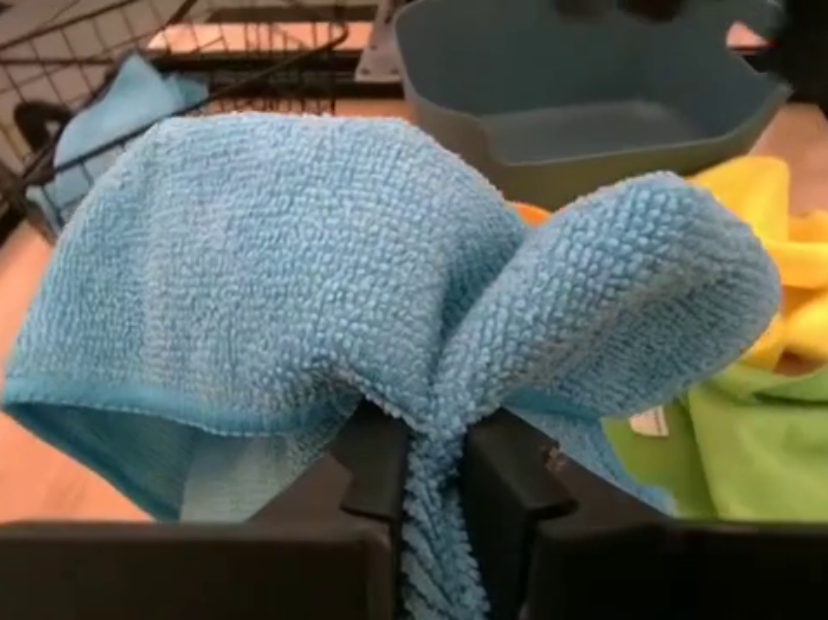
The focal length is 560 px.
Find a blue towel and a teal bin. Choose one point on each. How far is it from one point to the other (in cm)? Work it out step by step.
Blue towel: at (298, 274), depth ≈ 9.6 cm
Teal bin: at (575, 104), depth ≈ 53.3 cm
Offset across the image ≈ 28.6 cm
Depth offset = 53.3 − 9.6 = 43.7 cm
Distance = √(offset across the image² + depth offset²) = √(28.6² + 43.7²) = 52.2 cm
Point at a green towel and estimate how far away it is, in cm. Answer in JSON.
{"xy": [783, 449], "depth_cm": 26.9}
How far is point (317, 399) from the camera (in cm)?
9.5
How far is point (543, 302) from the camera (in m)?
0.09
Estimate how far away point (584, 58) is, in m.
0.50
